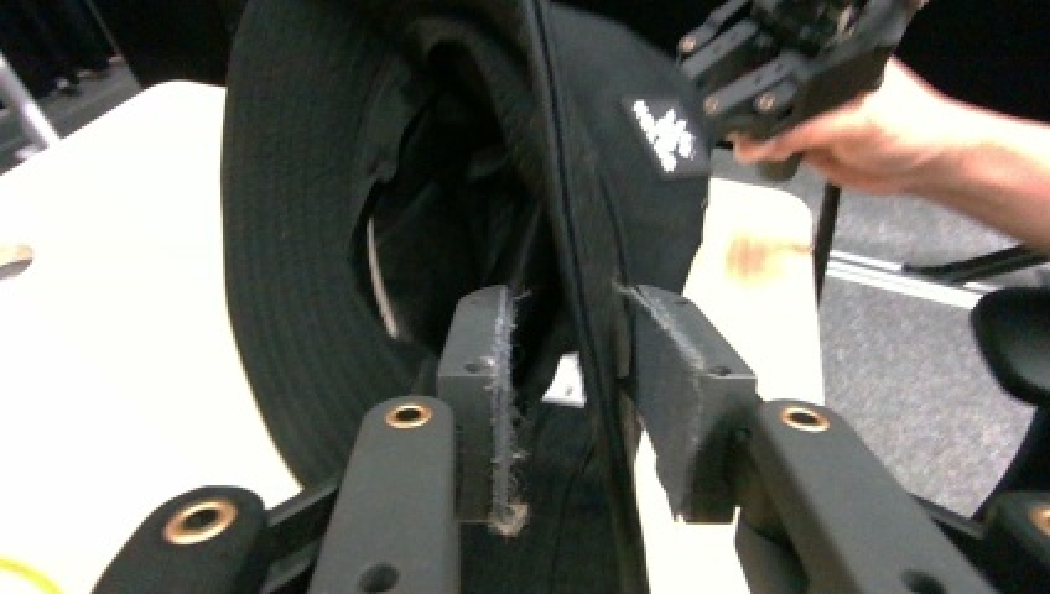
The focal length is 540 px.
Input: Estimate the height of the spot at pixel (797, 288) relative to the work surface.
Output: roughly 0.0 centimeters
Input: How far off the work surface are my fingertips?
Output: roughly 16.4 centimeters
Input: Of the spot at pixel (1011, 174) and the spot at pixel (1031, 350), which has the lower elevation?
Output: the spot at pixel (1031, 350)
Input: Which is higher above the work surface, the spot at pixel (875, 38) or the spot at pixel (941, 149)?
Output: the spot at pixel (875, 38)
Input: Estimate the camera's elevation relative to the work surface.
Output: roughly 25.3 centimeters
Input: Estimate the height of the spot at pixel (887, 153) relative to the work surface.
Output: roughly 10.9 centimeters
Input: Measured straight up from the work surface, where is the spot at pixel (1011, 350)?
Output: roughly 1.8 centimeters
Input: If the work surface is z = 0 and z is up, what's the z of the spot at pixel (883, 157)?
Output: roughly 10.5 centimeters
